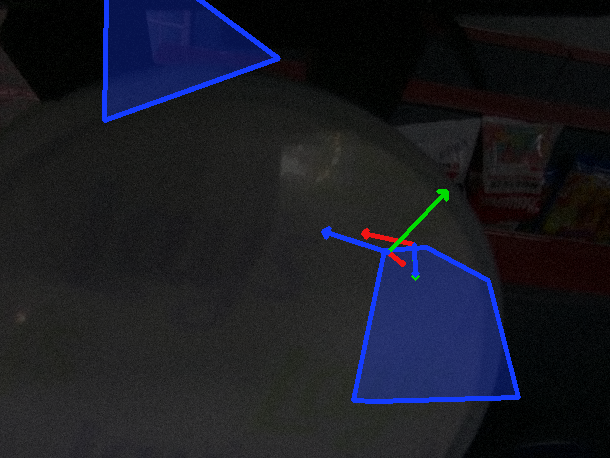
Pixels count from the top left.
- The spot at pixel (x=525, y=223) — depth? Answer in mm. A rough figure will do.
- Close to 756 mm.
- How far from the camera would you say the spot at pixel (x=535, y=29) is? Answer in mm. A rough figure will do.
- Estimated at 1048 mm.
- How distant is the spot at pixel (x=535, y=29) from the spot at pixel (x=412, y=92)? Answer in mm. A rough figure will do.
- 603 mm
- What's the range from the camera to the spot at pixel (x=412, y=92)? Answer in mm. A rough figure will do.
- It's about 666 mm away.
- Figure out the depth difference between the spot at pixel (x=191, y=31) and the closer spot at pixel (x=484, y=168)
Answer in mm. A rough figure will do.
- The spot at pixel (x=191, y=31) sits 235 mm further back.
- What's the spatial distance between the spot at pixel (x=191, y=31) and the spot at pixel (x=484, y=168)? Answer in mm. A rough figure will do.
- Best guess: 687 mm.
